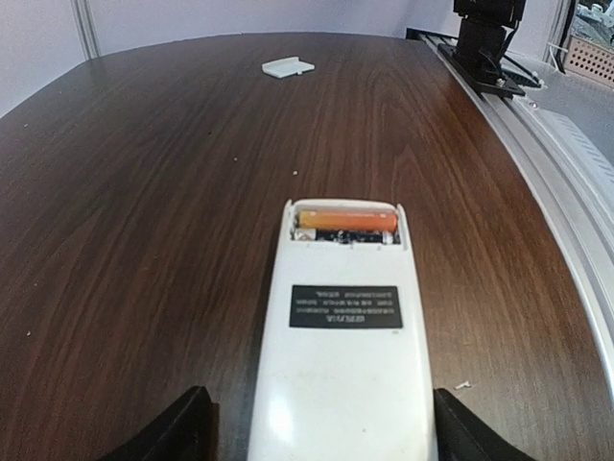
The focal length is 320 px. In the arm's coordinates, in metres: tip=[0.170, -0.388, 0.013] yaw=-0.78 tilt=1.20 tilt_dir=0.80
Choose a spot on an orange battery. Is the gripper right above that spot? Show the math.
Orange battery: pixel (322, 220)
Where the gripper would land: (318, 408)
Error right in the image ≈ 0.001 m
Error up in the image ≈ 0.077 m
Image right, in the arm's axes = (cos(yaw), sin(yaw)) = (cos(-0.78), sin(-0.78)) = (0.711, -0.703)
Image up, in the arm's axes = (-sin(yaw), cos(yaw)) = (0.703, 0.711)
Move = error right × image right + error up × image up = 0.001 × (0.711, -0.703) + 0.077 × (0.703, 0.711) = (0.055, 0.054) m
New position = tip + move = (0.170, -0.388) + (0.055, 0.054) = (0.225, -0.334) m
Distance to move = √(0.055² + 0.054²) = 0.077 m
Lined up (within 0.02 m)? 0.077 ≥ 0.02, so no
